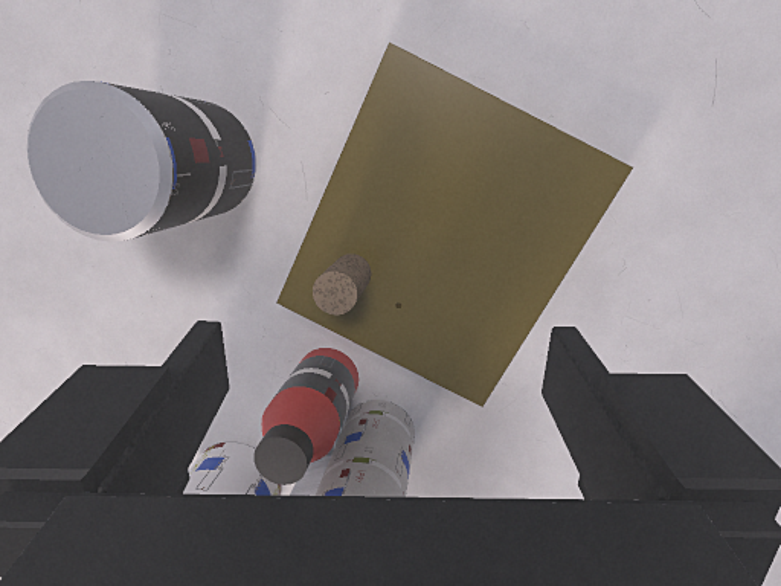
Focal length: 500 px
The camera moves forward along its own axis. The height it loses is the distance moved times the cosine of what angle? About 18°
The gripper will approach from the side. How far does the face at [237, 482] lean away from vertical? About 0°
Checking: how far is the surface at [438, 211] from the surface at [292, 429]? About 154 millimetres
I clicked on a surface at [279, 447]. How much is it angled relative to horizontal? About 0°
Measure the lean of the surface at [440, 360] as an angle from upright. About 90°
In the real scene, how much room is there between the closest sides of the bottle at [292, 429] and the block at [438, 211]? About 21 millimetres
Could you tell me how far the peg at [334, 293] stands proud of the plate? About 48 millimetres
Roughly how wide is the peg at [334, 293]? About 25 millimetres
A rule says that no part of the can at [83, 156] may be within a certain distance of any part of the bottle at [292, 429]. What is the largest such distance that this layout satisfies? About 114 millimetres
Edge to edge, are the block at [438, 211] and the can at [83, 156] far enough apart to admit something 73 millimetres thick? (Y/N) N
